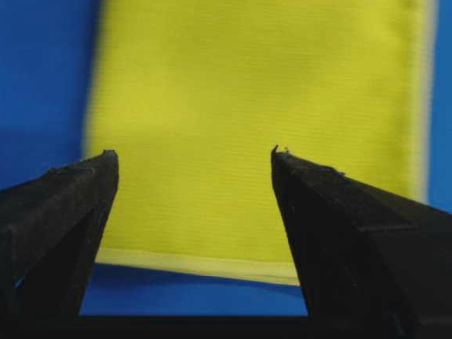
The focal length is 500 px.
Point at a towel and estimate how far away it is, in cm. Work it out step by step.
Location: (263, 79)
Opposite edges: (87, 114), (426, 124)
Size in pixels = sqrt((426 - 87)^2 + (124 - 114)^2) = 339 px
Physical size ≈ 15.5 cm
Distance from the camera = focal length * physical size / size in pixels = 500 * 15.5 / 339 = 22.9 cm
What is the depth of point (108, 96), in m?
0.229
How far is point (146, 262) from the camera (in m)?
0.225
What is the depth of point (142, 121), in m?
0.229
